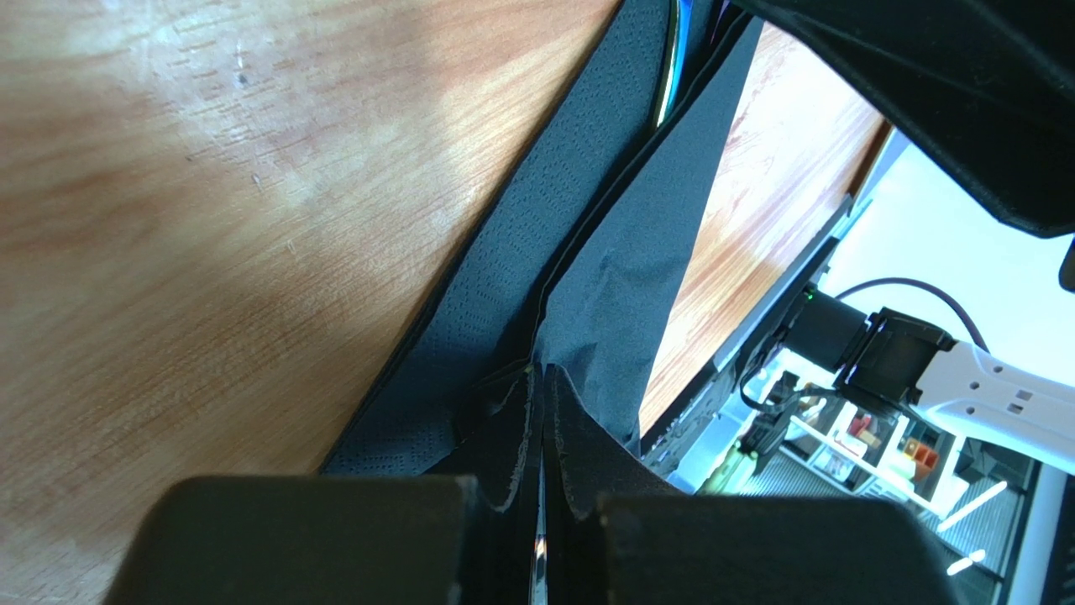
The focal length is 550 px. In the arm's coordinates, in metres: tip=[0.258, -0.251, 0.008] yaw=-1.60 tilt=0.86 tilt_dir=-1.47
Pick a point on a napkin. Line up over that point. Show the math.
Napkin: pixel (631, 252)
Where the gripper would land: (534, 371)
Gap right in the picture ≈ 0.035 m
Gap up in the picture ≈ 0.023 m
Picture right, in the arm's axes = (cos(yaw), sin(yaw)) = (cos(-1.60), sin(-1.60)) = (-0.029, -1.000)
Picture up, in the arm's axes = (-sin(yaw), cos(yaw)) = (1.000, -0.029)
Move = gap right × picture right + gap up × picture up = 0.035 × (-0.029, -1.000) + 0.023 × (1.000, -0.029) = (0.022, -0.036) m
Target = tip + move = (0.258, -0.251) + (0.022, -0.036) = (0.280, -0.287) m
Length of the move = √(0.022² + (-0.036)²) = 0.042 m
Already lined up (within 0.02 m)? 0.042 ≥ 0.02, so no
